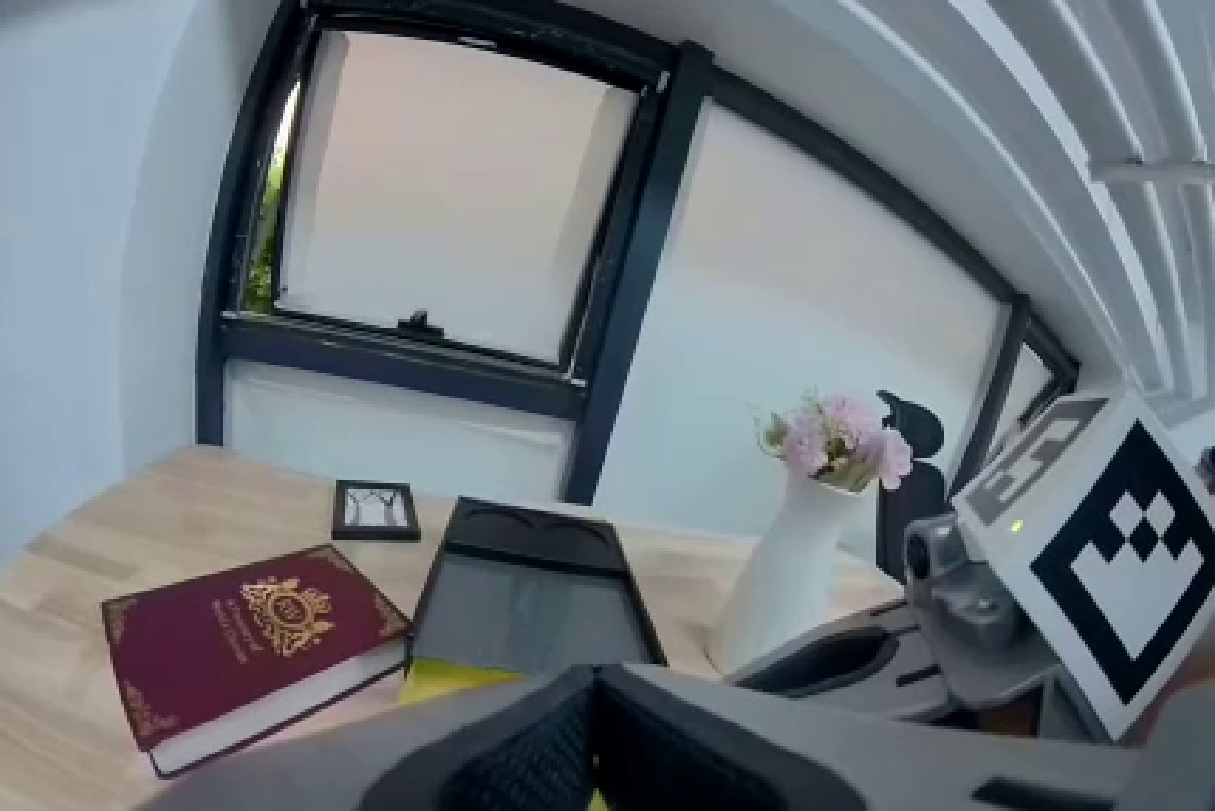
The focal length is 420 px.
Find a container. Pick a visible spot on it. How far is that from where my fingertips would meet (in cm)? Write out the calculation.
Where the fingertips would meet: pixel (614, 656), depth ≈ 11.0 cm
Container: pixel (529, 583), depth ≈ 41.0 cm
Forward = object depth - fingertip depth = 41.0 - 11.0 = 30.0 cm
Right of the fingertips ≈ -6.3 cm
Down from the fingertips ≈ 6.8 cm
Total distance = sqrt(forward^2 + right^2 + down^2) = sqrt(30.0^2 + (-6.3)^2 + 6.8^2) = 31.4 cm
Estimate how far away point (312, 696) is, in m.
0.26
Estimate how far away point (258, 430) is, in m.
0.90
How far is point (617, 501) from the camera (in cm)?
119.2
